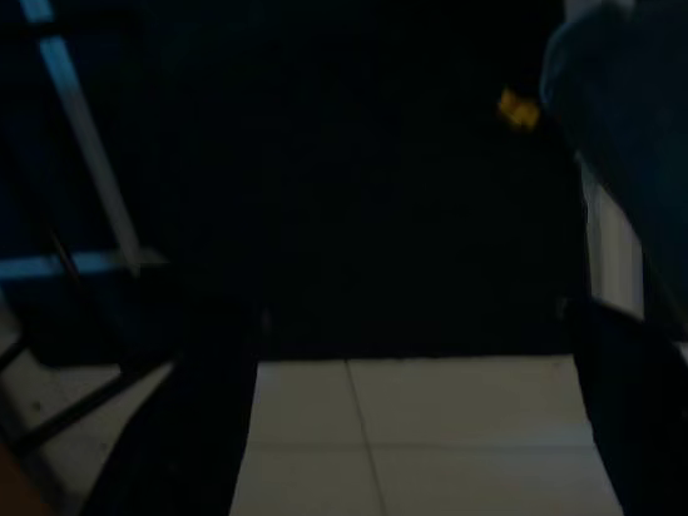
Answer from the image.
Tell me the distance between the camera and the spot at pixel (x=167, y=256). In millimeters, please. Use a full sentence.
In this image, the depth of the spot at pixel (x=167, y=256) is roughly 742 mm.
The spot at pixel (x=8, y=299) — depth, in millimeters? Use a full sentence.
The spot at pixel (x=8, y=299) sits 818 mm from the camera.
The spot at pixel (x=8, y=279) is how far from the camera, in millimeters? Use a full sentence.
Relative to the camera, the spot at pixel (x=8, y=279) sits at a depth of 799 mm.
